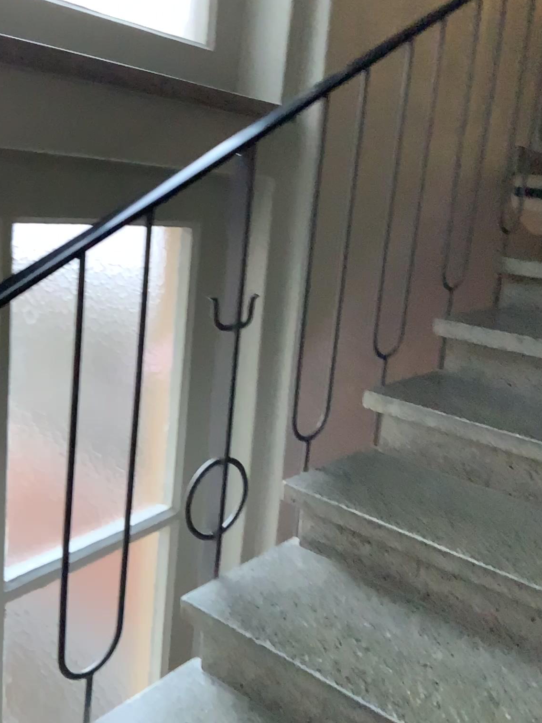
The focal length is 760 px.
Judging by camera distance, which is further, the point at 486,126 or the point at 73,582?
the point at 486,126

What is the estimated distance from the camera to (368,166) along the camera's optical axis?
2.23 metres

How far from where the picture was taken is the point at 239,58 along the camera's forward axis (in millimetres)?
2055

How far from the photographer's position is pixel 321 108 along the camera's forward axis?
2075 mm

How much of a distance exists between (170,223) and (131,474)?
2.63 ft

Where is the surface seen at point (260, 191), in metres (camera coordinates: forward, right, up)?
(2.03, -0.03, 0.46)

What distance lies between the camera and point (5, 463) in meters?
1.72

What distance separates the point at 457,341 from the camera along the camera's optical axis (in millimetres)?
2128

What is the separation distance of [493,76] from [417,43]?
0.40 m

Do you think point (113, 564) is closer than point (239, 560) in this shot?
Yes

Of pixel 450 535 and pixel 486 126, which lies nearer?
pixel 450 535

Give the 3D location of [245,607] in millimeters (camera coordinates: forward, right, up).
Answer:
(1539, -50, -489)

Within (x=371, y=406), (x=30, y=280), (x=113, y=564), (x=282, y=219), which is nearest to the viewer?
(x=30, y=280)

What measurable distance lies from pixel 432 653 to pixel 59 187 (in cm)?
120

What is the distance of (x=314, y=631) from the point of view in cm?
147

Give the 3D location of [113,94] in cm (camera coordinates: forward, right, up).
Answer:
(148, -31, 52)

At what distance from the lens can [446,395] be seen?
2016 millimetres

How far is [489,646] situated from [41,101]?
51.5 inches

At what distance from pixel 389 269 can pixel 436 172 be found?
40 centimetres

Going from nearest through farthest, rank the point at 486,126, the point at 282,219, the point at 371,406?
the point at 371,406 < the point at 282,219 < the point at 486,126

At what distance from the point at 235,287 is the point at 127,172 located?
18.7 inches

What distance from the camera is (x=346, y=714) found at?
134 cm

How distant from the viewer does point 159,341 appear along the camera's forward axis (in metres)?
2.09
